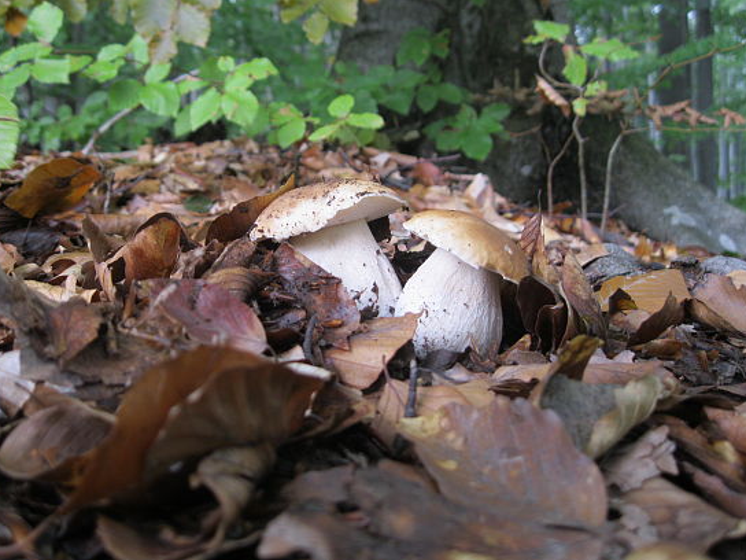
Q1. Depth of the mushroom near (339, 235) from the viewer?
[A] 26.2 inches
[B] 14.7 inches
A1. B

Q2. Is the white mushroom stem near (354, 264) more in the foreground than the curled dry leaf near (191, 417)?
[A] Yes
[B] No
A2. B

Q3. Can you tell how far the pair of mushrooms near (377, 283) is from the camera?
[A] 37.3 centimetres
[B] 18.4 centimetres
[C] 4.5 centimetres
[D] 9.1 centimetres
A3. A

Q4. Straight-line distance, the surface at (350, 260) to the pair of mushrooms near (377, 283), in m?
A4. 0.020 metres.

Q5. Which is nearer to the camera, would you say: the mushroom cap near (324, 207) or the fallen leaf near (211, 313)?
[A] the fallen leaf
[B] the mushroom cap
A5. A

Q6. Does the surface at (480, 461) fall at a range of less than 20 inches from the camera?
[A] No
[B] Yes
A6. B

